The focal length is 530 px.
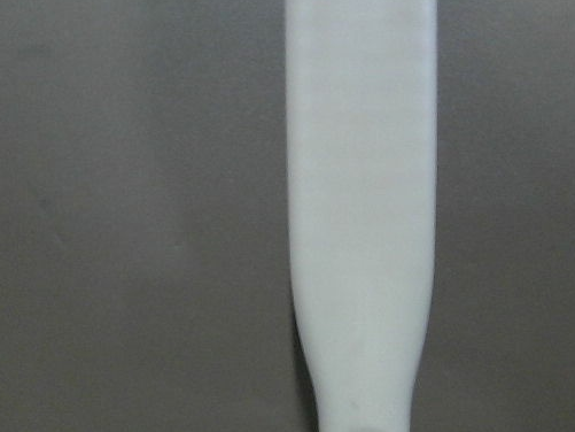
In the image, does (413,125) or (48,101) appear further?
(48,101)

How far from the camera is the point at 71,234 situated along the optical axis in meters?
0.204

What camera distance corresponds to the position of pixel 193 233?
0.200 meters

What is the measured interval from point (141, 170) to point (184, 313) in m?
0.055

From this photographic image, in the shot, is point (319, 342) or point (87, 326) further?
point (87, 326)

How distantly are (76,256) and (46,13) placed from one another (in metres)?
0.091

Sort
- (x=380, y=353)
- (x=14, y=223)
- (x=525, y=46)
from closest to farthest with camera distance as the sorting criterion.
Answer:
(x=380, y=353) → (x=525, y=46) → (x=14, y=223)

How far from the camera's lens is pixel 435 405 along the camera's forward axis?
19.4 centimetres

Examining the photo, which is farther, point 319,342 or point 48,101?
point 48,101

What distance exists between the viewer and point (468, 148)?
0.189 meters

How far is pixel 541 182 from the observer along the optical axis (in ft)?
0.615

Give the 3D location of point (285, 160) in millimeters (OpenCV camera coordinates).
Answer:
(-1, -20, 195)

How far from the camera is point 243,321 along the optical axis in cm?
19.9

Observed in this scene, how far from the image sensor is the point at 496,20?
0.611ft

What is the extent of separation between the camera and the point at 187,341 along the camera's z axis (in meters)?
0.201

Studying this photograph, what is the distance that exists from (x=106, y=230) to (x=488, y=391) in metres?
0.154

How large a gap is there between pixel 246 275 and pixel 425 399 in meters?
0.080

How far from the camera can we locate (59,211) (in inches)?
8.03

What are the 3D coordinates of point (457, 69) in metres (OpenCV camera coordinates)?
(0.061, -0.053, 0.188)

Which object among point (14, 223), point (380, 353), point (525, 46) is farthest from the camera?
point (14, 223)

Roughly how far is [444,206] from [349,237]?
0.073 meters

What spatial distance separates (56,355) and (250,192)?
0.097m

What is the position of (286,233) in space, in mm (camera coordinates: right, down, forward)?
(0, 7, 196)
